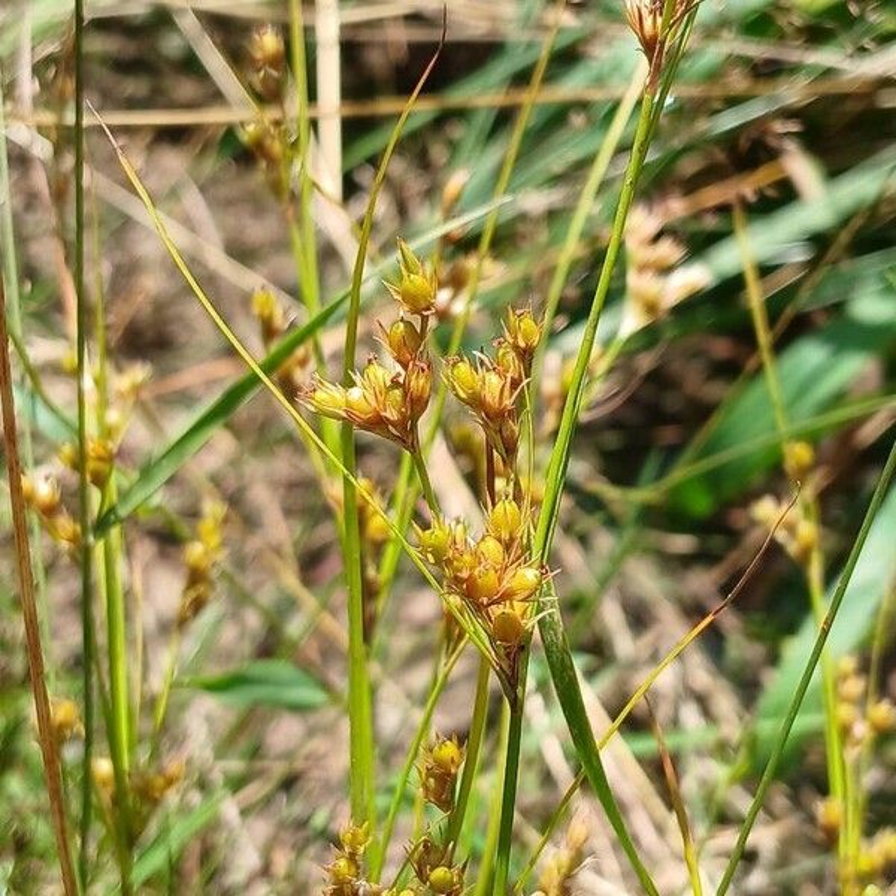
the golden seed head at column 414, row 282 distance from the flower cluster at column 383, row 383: 0.7 centimetres
